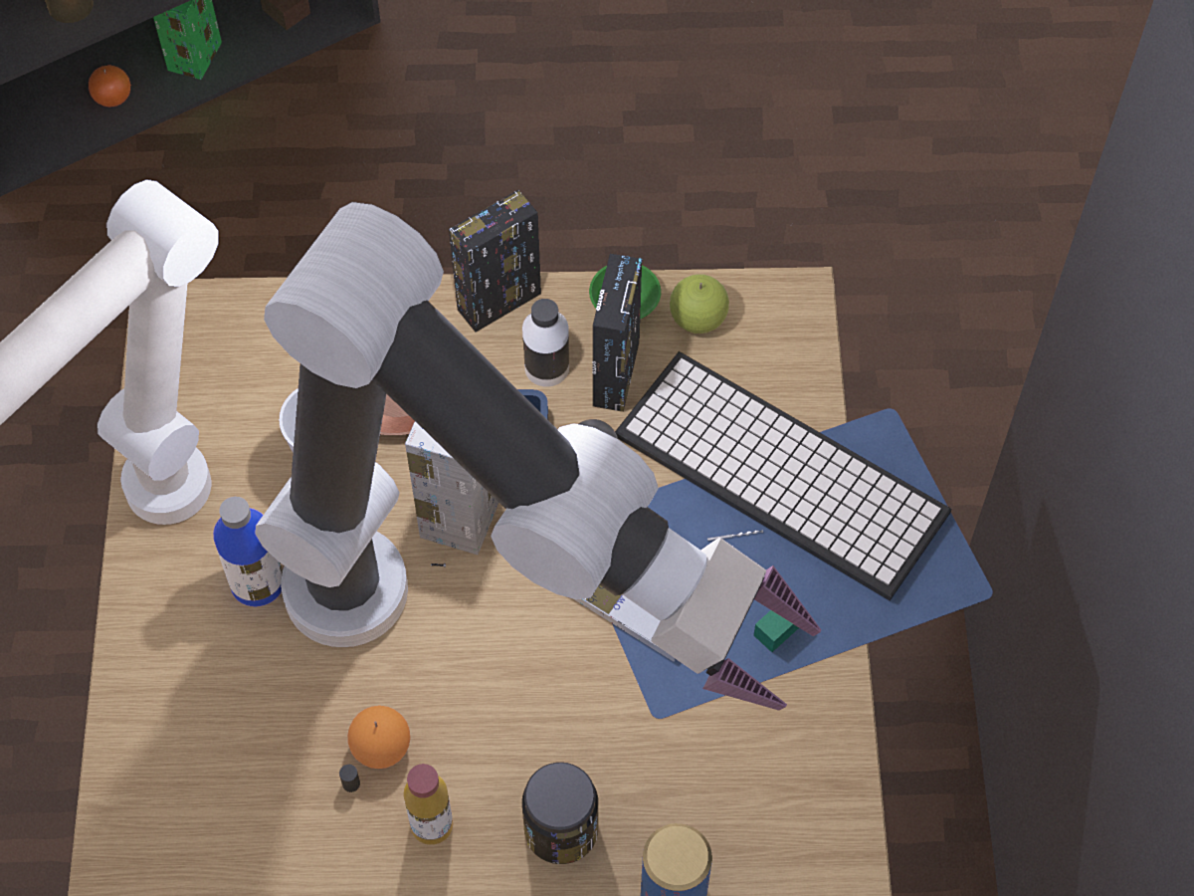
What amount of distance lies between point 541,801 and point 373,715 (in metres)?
0.21

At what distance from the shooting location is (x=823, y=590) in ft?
7.42

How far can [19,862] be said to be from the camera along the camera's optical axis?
3.00 m

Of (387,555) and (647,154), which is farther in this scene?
(647,154)

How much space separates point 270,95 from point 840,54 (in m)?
1.01

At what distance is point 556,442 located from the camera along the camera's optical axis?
1.74m

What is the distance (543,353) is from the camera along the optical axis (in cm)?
232.9

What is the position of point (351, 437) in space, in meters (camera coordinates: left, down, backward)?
(0.216, -0.009, -1.849)

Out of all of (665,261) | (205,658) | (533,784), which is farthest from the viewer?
(665,261)

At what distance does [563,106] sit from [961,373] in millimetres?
848

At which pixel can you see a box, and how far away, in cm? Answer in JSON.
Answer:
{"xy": [496, 260], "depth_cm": 233.3}

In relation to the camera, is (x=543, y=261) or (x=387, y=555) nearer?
(x=387, y=555)

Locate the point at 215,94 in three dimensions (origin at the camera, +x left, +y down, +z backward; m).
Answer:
(0.666, -0.617, -3.671)

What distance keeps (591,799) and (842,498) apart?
18.66 inches

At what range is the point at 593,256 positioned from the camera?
3.51 m

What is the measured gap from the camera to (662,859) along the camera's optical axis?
1.99 m

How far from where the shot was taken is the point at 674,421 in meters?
2.35

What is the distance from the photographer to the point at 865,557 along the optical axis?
226.7cm
